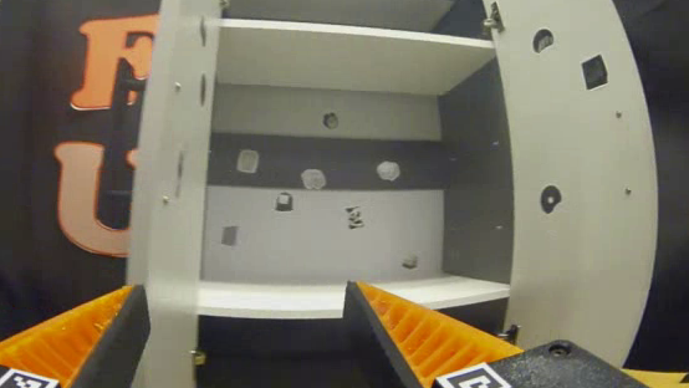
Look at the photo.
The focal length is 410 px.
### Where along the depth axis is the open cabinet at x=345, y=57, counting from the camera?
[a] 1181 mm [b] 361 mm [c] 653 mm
[c] 653 mm

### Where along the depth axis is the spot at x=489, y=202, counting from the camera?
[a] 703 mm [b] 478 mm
[a] 703 mm

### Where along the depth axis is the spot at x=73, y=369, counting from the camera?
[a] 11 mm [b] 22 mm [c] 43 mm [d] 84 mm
[d] 84 mm

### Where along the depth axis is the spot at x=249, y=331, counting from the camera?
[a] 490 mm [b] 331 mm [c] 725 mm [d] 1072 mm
[c] 725 mm

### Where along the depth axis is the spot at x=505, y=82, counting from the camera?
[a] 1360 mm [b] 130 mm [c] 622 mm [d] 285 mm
[c] 622 mm

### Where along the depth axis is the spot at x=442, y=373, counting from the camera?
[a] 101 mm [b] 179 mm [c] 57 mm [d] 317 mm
[a] 101 mm

